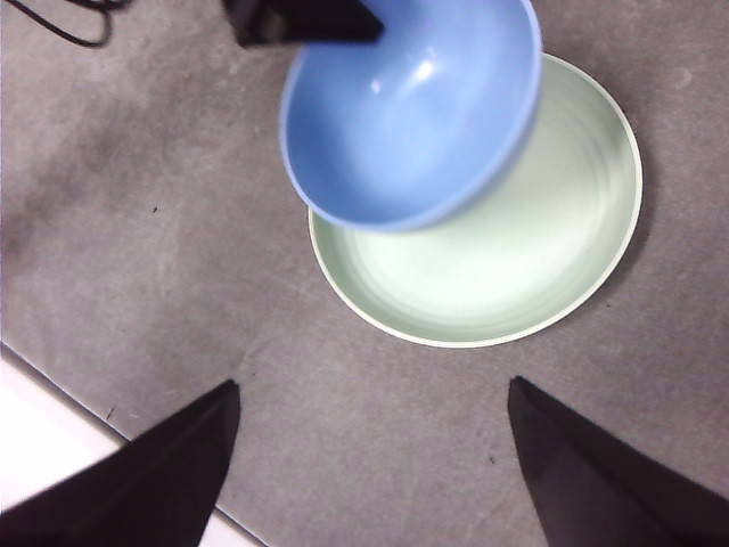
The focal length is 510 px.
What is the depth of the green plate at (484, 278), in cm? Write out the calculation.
Actual size ≈ 18.7 cm
Edge pixels: (360, 314), (632, 135)
Size in pixels = √((632 − 360)² + (314 − 135)²) = 326 px
Distance = focal length × actual size / size in pixels = 510 × 18.7 / 326 = 29.3 cm
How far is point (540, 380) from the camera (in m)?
0.293
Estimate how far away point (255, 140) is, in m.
0.406
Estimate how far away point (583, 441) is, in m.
0.089
